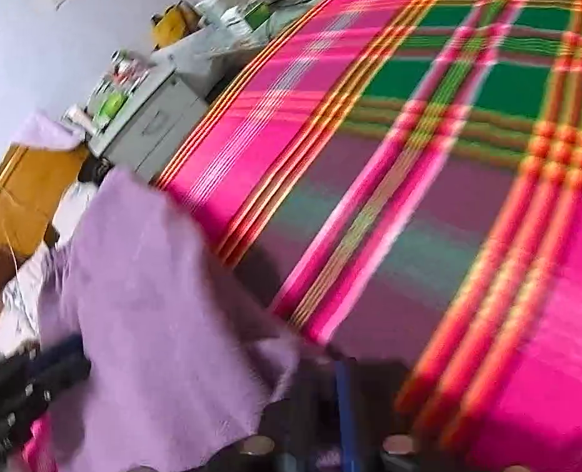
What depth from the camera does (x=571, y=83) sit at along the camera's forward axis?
5.25 inches

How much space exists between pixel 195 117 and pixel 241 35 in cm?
48.9

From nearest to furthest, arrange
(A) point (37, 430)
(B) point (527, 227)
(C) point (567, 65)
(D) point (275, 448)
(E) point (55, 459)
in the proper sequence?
(D) point (275, 448) → (B) point (527, 227) → (C) point (567, 65) → (E) point (55, 459) → (A) point (37, 430)

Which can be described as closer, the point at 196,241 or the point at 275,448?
the point at 275,448

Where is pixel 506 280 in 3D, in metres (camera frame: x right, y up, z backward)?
(0.070, -0.014, -0.111)

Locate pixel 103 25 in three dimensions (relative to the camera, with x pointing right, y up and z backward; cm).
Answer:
(-84.8, 94.8, -137.0)

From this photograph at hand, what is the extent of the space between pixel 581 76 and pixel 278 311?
18.2 cm

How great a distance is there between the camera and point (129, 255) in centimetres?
23.5

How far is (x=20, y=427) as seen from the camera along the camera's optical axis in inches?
6.99

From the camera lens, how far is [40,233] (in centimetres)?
136.3

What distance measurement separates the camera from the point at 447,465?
65mm

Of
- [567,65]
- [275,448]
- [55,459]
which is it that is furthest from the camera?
[55,459]

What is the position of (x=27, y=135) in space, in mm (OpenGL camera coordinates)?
(-1057, 420, -1227)

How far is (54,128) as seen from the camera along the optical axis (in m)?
1.27

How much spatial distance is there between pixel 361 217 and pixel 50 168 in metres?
1.55

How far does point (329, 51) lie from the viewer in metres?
0.27

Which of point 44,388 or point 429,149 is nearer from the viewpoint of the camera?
point 429,149

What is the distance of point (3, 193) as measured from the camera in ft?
4.03

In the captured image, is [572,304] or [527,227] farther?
[527,227]

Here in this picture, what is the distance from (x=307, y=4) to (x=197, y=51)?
1.517 ft

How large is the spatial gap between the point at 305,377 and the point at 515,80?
165 mm

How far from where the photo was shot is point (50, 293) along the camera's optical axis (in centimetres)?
30.2

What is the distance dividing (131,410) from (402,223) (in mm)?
162
